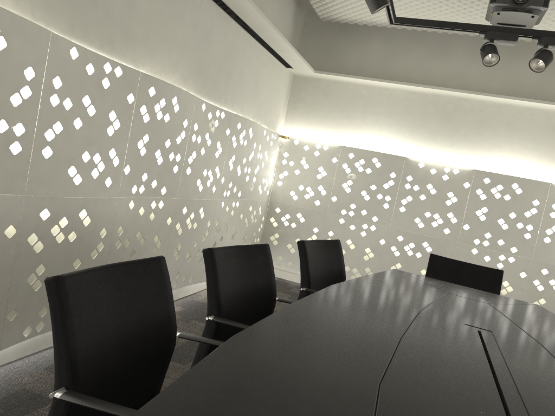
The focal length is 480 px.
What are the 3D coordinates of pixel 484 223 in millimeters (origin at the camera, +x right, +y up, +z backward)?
(1782, -138, -4143)

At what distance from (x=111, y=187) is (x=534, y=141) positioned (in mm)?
3531

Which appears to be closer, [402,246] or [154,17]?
[154,17]

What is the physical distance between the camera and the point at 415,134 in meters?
4.44

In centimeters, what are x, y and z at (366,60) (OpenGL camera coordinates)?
(85, 140, -457)

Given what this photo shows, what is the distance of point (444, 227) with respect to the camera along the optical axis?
423cm

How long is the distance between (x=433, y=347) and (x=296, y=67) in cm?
351

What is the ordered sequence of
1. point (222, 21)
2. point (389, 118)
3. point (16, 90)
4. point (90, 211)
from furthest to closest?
point (389, 118) > point (222, 21) > point (90, 211) > point (16, 90)

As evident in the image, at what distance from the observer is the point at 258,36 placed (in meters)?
3.62

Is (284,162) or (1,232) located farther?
(284,162)

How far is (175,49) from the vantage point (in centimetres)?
278

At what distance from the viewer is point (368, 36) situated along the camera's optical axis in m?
4.57

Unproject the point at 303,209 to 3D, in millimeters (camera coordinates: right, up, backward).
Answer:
(252, -18, -4614)

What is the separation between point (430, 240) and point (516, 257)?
2.33ft

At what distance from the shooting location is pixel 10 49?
66.9 inches

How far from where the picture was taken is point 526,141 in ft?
13.6

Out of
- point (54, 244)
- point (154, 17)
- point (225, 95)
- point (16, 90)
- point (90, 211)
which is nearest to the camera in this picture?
point (16, 90)

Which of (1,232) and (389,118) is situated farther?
(389,118)

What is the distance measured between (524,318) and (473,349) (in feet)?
2.49

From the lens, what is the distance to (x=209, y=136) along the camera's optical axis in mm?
3292

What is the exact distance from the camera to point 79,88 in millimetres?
2079

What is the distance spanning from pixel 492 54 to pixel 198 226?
2.14 m

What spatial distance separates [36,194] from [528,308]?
88.8 inches
